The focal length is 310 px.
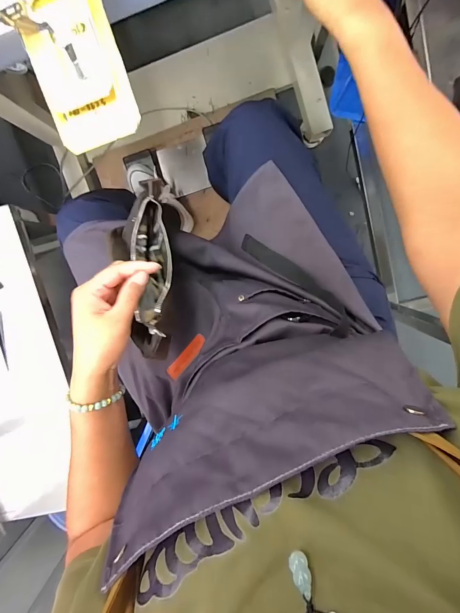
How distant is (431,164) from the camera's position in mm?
282

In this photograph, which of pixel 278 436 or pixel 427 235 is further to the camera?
pixel 427 235

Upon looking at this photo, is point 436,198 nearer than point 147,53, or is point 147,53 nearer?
point 436,198

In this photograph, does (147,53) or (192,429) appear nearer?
(192,429)

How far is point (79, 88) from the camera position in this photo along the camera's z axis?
25.3 cm

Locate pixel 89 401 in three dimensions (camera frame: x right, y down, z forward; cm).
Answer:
(-14.7, 9.9, 32.6)

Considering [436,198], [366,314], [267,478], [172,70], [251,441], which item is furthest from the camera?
[172,70]

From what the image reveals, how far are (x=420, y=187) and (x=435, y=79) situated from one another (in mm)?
301

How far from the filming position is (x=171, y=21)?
3.103 feet

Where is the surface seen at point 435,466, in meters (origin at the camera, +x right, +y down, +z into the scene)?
(0.116, 0.090, 0.176)

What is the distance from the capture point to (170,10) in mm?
924

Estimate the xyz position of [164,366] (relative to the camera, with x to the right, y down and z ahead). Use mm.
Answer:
(-91, 84, 436)

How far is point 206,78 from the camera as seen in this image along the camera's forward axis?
37.39 inches

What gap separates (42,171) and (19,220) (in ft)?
1.64

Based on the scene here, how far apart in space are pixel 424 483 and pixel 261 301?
26.7cm

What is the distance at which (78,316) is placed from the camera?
31.4cm

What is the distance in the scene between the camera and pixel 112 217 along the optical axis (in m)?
0.49

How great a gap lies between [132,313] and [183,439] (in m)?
0.14

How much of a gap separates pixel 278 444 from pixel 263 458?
0.01 metres

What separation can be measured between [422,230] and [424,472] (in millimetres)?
219

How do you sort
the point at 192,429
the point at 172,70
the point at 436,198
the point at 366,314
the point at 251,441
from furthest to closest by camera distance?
1. the point at 172,70
2. the point at 366,314
3. the point at 436,198
4. the point at 192,429
5. the point at 251,441

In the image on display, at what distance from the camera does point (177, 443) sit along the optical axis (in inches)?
9.91

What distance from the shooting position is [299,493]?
0.20 meters
